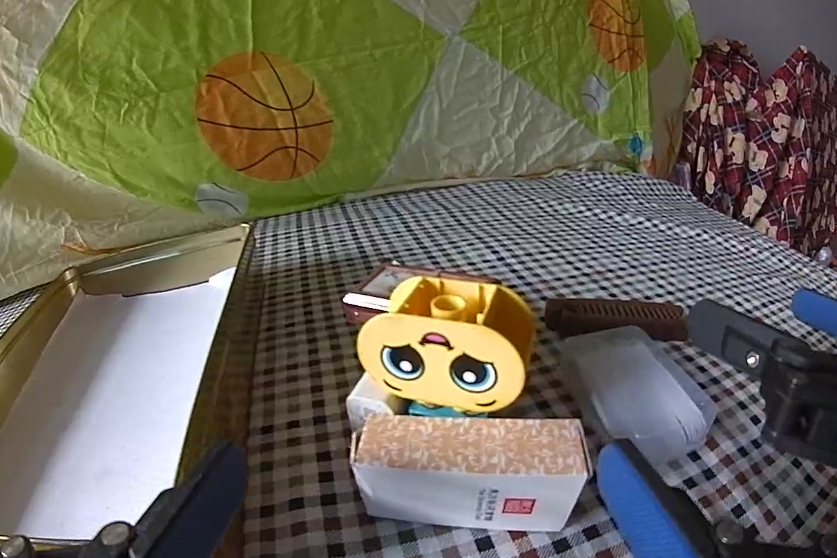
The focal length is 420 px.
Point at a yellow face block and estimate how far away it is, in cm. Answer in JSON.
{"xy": [451, 344], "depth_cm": 14.3}
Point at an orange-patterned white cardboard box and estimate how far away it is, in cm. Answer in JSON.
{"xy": [454, 472], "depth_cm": 12.6}
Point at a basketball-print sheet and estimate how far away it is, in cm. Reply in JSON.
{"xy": [124, 47], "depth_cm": 29.5}
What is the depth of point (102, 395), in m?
0.209
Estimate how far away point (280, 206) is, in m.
0.487
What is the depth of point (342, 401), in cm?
21.4
